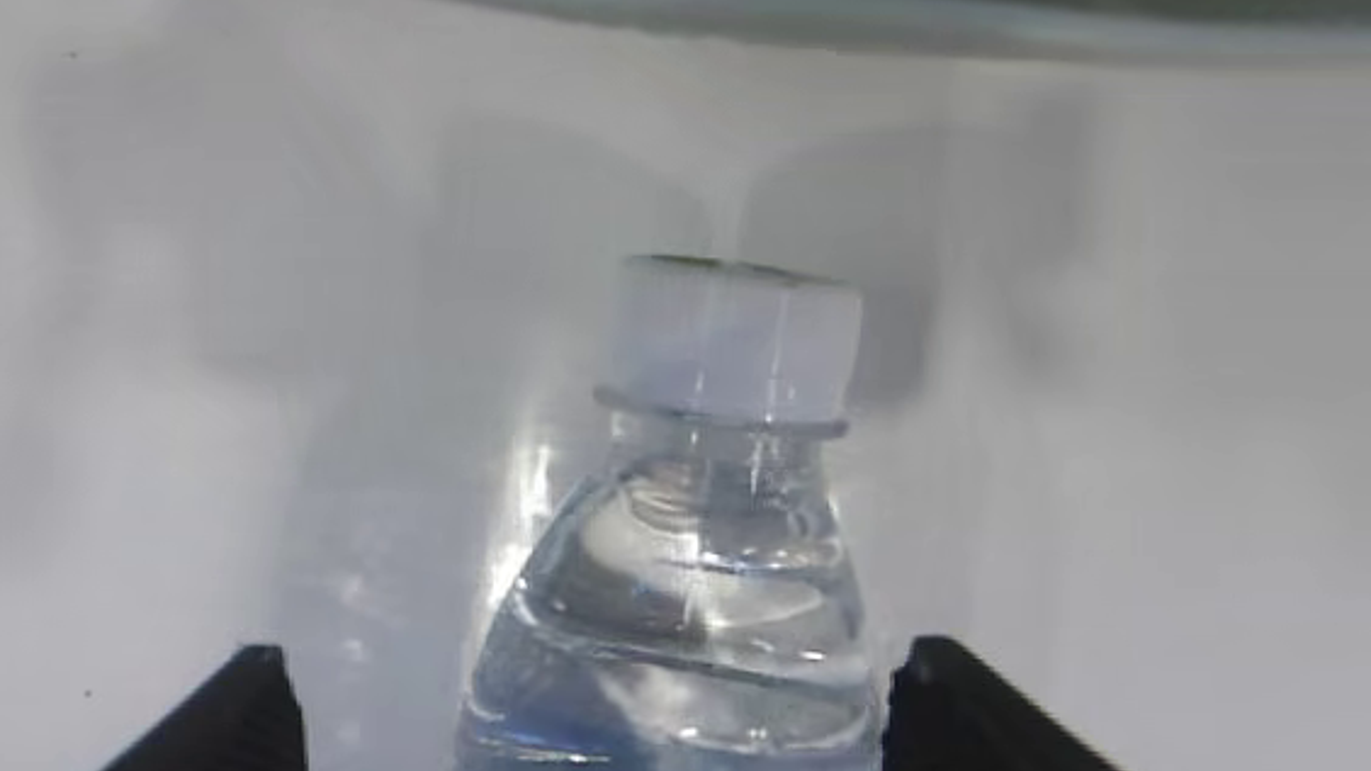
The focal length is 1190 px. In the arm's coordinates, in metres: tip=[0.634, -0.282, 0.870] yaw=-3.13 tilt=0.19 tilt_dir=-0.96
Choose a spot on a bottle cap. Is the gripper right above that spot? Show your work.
Bottle cap: at (737, 339)
Spot straight below the gripper: (625, 467)
Offset right in the image ≈ 0.015 m
Offset up in the image ≈ 0.029 m
Image right, in the arm's axes = (cos(yaw), sin(yaw)) = (cos(-3.13), sin(-3.13)) = (-1.000, -0.012)
Image up, in the arm's axes = (-sin(yaw), cos(yaw)) = (0.012, -1.000)
Move = offset right × image right + offset up × image up = 0.015 × (-1.000, -0.012) + 0.029 × (0.012, -1.000) = (-0.015, -0.029) m
Target = tip + move = (0.634, -0.282) + (-0.015, -0.029) = (0.619, -0.311) m
Length of the move = √((-0.015)² + (-0.029)²) = 0.033 m
Lined up (within 0.02 m)? 0.033 ≥ 0.02, so no
